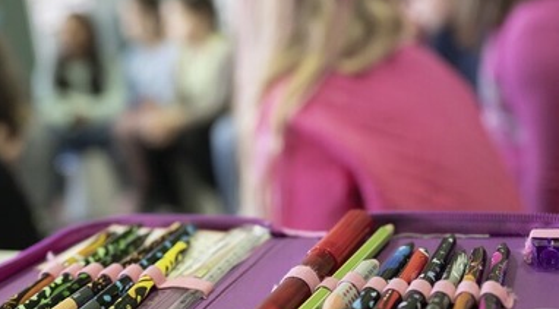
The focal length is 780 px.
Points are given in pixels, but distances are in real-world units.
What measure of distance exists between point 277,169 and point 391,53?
26cm

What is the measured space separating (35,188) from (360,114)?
2400mm

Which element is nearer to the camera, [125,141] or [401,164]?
[401,164]

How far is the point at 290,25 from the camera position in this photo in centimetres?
117

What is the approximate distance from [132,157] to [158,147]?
162 mm

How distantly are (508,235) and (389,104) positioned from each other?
1.78 ft

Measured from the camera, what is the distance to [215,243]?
632 millimetres

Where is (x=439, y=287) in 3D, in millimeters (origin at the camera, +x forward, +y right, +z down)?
(483, 97, 81)

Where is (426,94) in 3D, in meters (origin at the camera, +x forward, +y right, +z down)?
(1.16, 0.21, -0.09)

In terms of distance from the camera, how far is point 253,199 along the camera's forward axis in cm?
116

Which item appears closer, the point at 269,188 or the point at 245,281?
the point at 245,281

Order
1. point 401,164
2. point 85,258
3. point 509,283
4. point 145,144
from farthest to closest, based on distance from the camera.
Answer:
point 145,144, point 401,164, point 85,258, point 509,283

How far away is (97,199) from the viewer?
3.73 m

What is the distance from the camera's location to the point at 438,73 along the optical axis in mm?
1220

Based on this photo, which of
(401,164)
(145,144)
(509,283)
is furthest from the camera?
(145,144)

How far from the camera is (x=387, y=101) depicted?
43.9 inches

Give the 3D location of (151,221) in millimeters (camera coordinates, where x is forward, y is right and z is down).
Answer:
(702, -115, 61)

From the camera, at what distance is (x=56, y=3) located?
401cm

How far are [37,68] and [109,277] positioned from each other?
2948 millimetres

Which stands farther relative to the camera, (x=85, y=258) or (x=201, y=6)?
(x=201, y=6)

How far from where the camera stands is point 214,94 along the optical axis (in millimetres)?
3257

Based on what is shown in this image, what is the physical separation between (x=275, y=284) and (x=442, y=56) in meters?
2.04

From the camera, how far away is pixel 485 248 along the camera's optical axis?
561 millimetres
